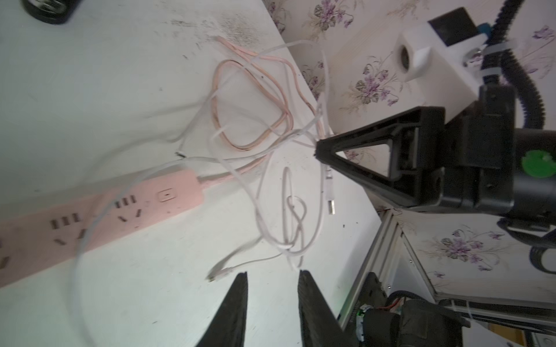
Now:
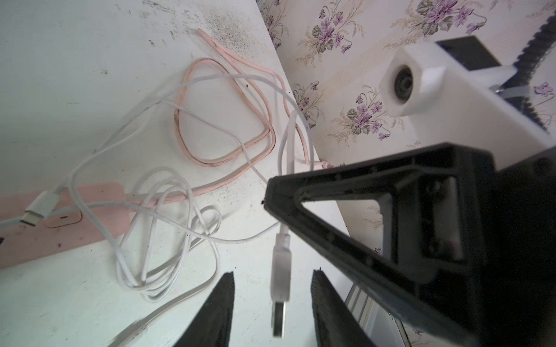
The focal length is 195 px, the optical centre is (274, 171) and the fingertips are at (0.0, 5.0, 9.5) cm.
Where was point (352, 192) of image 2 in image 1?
[366, 142]
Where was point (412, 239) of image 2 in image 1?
[395, 162]
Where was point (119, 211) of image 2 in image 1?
[196, 190]
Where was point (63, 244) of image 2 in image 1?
[171, 211]
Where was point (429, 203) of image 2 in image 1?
[407, 142]
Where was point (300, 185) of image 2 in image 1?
[334, 143]
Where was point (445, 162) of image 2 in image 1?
[416, 118]
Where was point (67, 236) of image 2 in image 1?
[171, 206]
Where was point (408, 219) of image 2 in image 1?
[396, 152]
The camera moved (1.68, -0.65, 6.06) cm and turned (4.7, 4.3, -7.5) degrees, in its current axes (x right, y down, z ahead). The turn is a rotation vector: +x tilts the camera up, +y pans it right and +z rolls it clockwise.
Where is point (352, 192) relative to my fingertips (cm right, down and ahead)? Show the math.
Match in image 1: (366, 142)
Lens distortion: small, but non-square pixels can throw off triangulation
Estimated depth ~ 9.6 cm
Right of the camera = (x - centre x) * depth / focal length = (352 - 274) * 9.6 / 195 = 3.8 cm
Down from the camera = (y - centre y) * depth / focal length = (192 - 171) * 9.6 / 195 = 1.0 cm
Offset = (right, down, depth) - fingertips = (3.8, 1.0, 9.6) - (0.0, 5.0, 9.5) = (3.8, -4.0, 0.1) cm
Between the fingers? no
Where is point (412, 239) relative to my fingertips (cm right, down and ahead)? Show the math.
Match in image 1: (395, 162)
Lens distortion: small, but non-square pixels can throw off triangulation
Estimated depth ~ 7.8 cm
Right of the camera = (x - centre x) * depth / focal length = (412 - 274) * 7.8 / 195 = 5.5 cm
Down from the camera = (y - centre y) * depth / focal length = (239 - 171) * 7.8 / 195 = 2.7 cm
Offset = (right, down, depth) - fingertips = (5.5, 2.7, 7.8) - (0.0, 5.0, 9.5) = (5.5, -2.3, -1.7) cm
Between the fingers? no
